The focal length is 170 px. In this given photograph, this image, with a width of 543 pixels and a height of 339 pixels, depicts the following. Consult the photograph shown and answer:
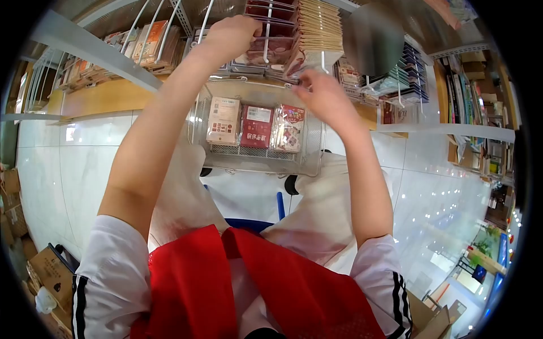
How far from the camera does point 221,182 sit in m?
0.706

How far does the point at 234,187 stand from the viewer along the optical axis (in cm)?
72.0

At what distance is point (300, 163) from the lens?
59.8 cm

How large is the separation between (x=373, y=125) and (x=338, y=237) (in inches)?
25.46

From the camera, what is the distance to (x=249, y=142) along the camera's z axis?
576 millimetres

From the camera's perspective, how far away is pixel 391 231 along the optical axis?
22.2cm

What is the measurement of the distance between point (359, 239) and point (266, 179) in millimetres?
520

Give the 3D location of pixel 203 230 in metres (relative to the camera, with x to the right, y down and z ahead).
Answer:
(-0.085, 0.091, 0.237)

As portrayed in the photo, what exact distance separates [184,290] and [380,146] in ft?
3.381

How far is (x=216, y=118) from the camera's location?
511 mm

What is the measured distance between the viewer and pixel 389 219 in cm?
22.0

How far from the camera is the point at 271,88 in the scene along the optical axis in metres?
0.489

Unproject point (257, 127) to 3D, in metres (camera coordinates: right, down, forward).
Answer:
(-0.014, -0.141, 0.569)

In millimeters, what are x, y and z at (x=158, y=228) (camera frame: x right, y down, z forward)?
(-177, 102, 250)

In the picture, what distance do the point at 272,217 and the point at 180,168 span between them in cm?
58.0

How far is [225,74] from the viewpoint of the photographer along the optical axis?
21.26 inches
